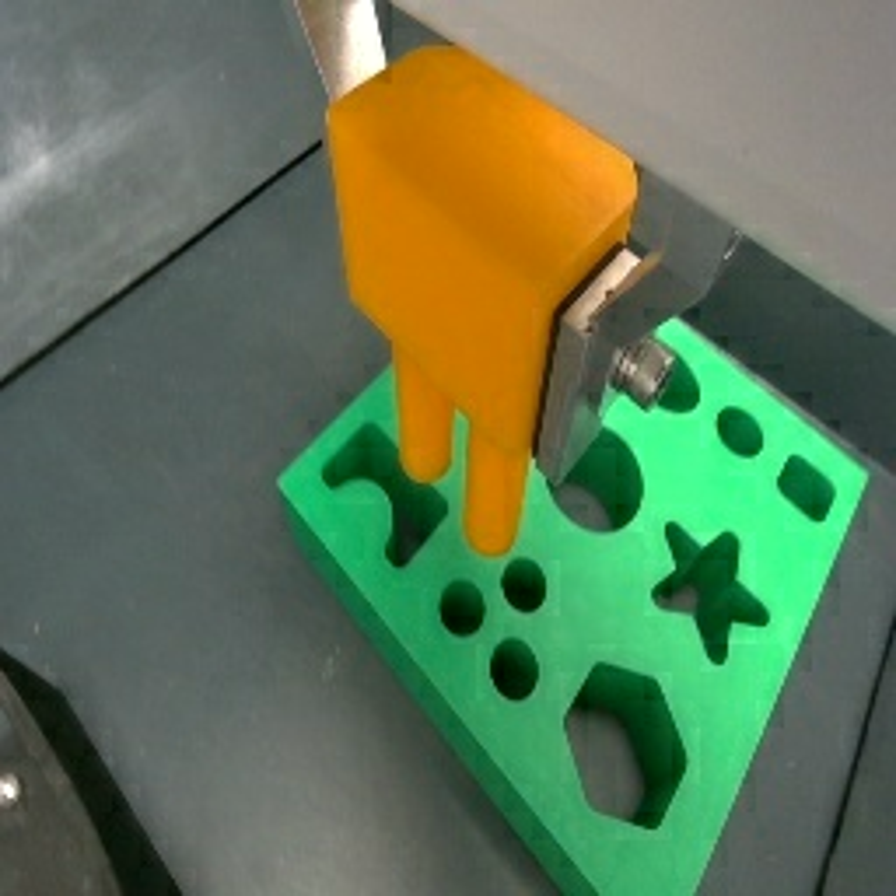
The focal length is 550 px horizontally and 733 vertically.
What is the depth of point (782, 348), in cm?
37.4
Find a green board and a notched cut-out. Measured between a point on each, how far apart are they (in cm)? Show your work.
Green board: pixel (614, 680), depth ≈ 25.9 cm
Notched cut-out: pixel (372, 456), depth ≈ 32.2 cm
Difference across the image ≈ 14.6 cm
Depth difference = 32.2 - 25.9 = 6.3 cm
Straight-line distance = sqrt(difference across the image^2 + depth difference^2) = sqrt(14.6^2 + 6.3^2) = 15.9 cm
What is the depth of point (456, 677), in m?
0.24
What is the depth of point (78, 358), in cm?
37.6
